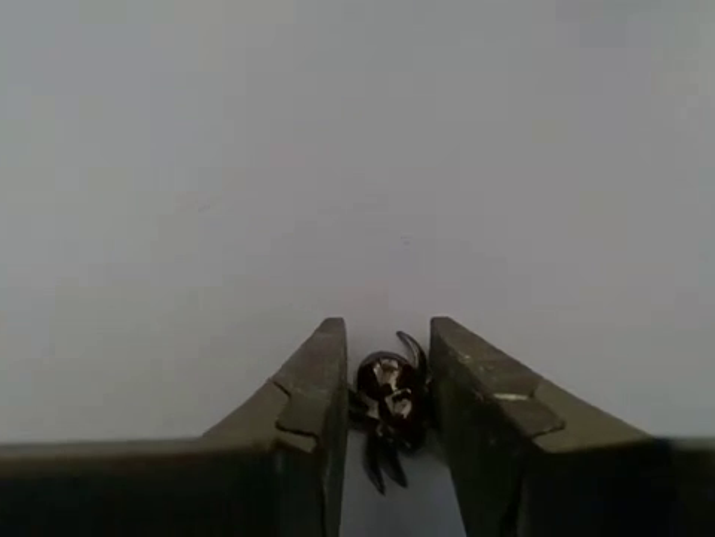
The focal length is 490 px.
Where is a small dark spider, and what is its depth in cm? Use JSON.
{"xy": [389, 402], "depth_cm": 9.4}
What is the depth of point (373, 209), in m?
0.124
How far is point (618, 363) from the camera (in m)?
0.101
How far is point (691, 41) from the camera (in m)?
0.160
